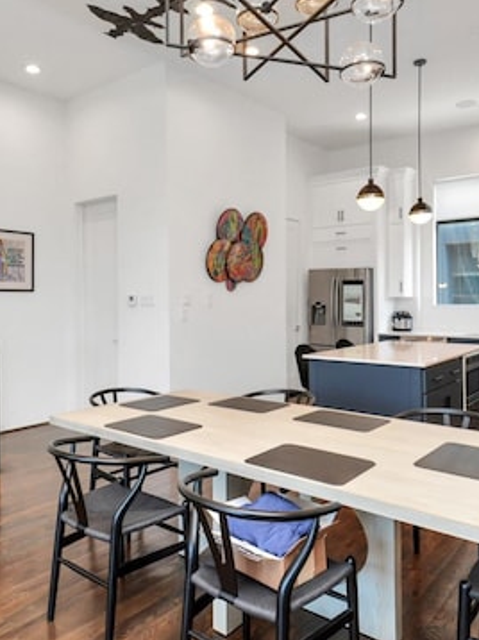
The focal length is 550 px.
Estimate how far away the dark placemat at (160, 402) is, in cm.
286.3
